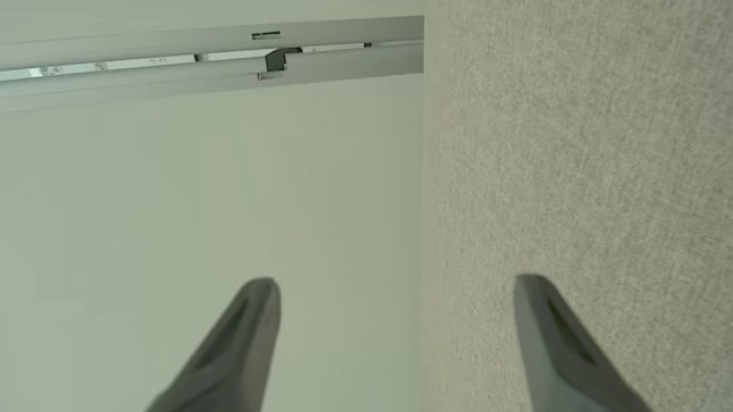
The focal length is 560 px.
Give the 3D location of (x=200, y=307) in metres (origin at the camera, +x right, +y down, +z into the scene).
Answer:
(-0.217, 0.134, 0.731)

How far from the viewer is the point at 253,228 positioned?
694 millimetres

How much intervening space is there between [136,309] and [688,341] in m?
0.69

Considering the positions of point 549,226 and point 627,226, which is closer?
point 627,226

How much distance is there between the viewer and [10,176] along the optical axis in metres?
0.61

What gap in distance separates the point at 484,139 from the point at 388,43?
32.1 centimetres

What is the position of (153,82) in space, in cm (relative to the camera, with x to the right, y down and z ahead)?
(-22.2, -12.9, 60.1)

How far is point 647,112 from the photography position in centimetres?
16.9

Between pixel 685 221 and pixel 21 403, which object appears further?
pixel 21 403

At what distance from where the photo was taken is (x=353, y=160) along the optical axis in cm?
67.5

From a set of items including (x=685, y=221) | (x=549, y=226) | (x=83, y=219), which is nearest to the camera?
(x=685, y=221)

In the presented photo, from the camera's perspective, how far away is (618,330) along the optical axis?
0.620ft

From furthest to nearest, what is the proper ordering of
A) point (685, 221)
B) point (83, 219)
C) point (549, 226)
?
point (83, 219)
point (549, 226)
point (685, 221)

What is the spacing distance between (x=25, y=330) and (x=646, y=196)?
760mm

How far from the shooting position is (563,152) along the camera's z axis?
0.729 ft

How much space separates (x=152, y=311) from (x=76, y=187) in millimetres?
187

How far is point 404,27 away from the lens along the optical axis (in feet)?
1.96

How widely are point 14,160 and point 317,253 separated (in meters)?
0.36

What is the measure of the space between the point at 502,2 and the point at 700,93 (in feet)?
0.47

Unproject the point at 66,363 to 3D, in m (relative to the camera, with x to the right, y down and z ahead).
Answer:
(-0.400, 0.211, 0.735)

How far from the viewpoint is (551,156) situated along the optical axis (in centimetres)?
23.3

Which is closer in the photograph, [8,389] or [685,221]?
[685,221]

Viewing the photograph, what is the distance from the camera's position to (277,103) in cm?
62.9
